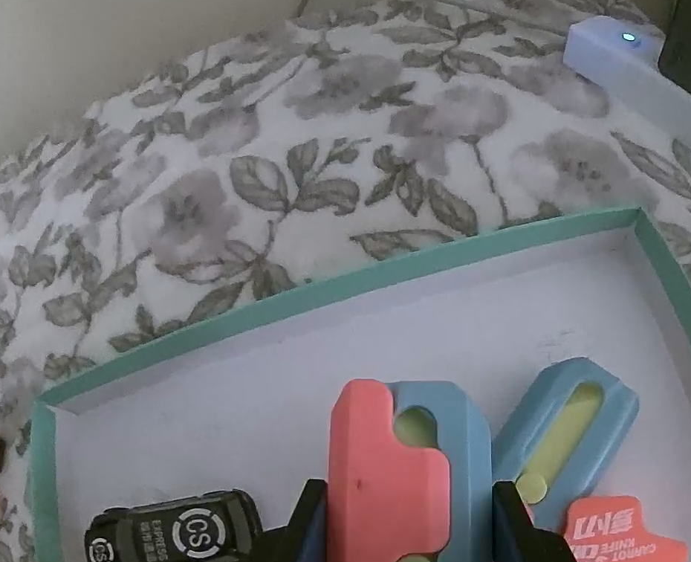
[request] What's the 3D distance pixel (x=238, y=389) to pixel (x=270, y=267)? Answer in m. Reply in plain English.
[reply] The 3D distance between pixel (x=238, y=389) and pixel (x=270, y=267) comes to 0.062 meters.
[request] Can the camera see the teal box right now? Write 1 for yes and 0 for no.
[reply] 1
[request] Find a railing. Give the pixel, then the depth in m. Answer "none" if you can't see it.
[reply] none
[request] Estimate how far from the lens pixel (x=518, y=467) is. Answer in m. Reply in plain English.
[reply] From the lens, pixel (x=518, y=467) is about 0.130 meters away.
